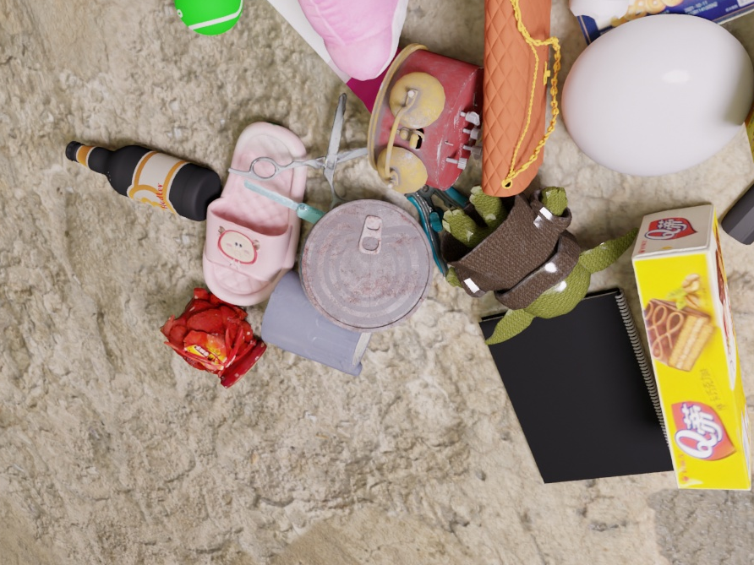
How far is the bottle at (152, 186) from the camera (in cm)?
86.5
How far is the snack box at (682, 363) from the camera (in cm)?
68.6
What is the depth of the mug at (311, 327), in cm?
85.8
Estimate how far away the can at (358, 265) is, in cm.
77.3
